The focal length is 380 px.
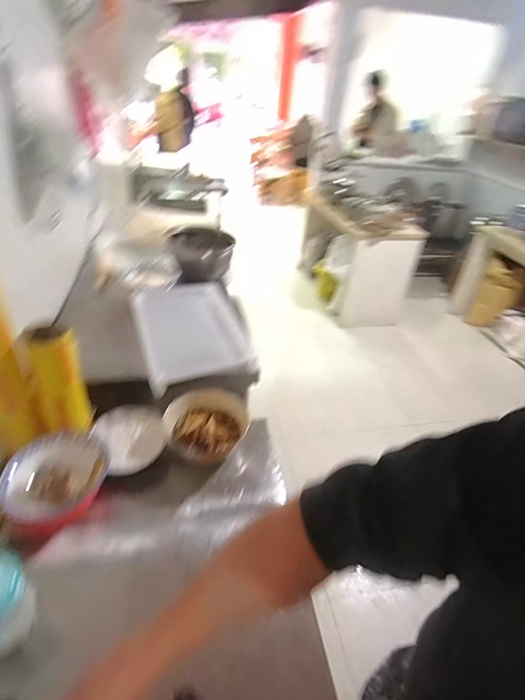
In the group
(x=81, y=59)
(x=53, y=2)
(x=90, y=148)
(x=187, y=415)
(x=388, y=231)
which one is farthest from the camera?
(x=388, y=231)

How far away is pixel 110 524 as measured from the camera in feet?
2.505

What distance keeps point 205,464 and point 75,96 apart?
56.60 inches

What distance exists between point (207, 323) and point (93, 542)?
0.661m

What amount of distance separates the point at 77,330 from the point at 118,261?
417 mm

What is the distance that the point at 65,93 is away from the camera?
138.1 centimetres

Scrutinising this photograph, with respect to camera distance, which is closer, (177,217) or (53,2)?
(53,2)

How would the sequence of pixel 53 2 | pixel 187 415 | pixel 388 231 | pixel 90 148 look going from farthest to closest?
1. pixel 388 231
2. pixel 90 148
3. pixel 53 2
4. pixel 187 415

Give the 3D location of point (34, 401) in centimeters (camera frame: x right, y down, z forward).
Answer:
(-47.6, 10.8, 79.4)

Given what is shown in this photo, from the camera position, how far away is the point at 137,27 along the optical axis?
1300 millimetres

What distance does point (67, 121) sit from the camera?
1.423m

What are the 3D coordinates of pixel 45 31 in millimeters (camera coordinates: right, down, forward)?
(-710, -1044, 1246)

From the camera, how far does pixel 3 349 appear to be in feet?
2.376

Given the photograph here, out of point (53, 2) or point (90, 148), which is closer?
point (53, 2)

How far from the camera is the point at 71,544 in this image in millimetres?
739

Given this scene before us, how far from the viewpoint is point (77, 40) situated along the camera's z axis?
1.291 m

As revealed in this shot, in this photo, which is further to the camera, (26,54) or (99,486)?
(26,54)

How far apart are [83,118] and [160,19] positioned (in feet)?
1.492

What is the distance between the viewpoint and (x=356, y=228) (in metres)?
2.771

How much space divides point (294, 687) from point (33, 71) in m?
1.821

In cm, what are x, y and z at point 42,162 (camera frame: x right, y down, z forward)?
(-57.6, -48.9, 99.4)

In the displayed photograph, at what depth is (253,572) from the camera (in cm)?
36.4

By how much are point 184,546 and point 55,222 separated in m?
0.920
